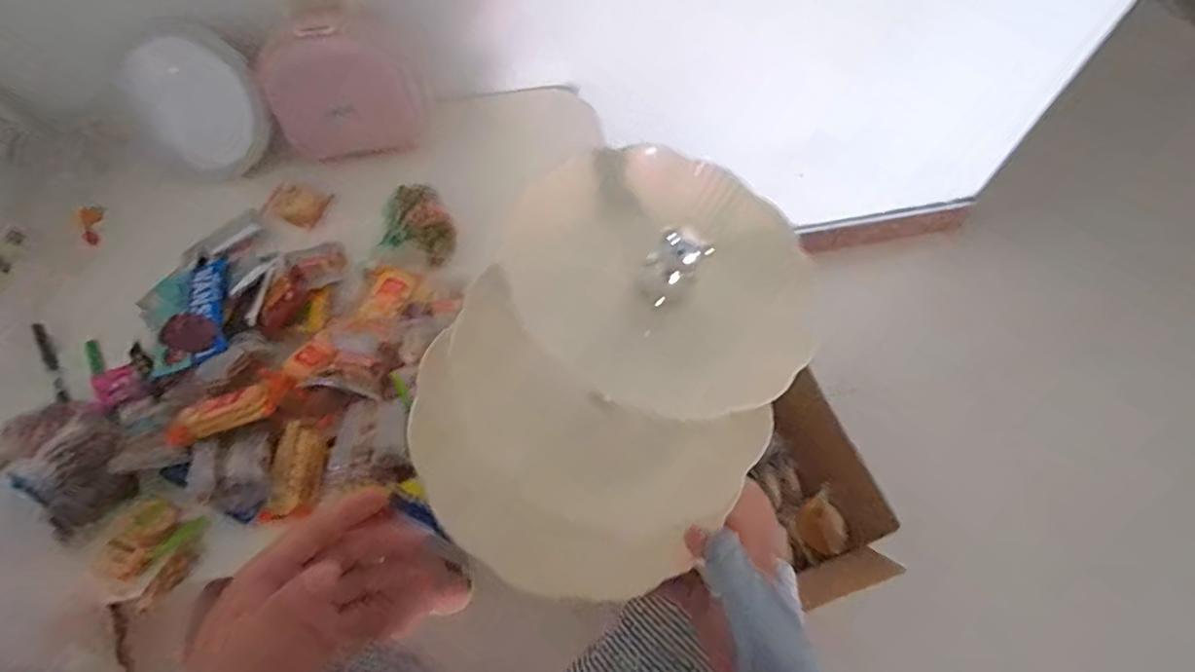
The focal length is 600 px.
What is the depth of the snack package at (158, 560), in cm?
54.4
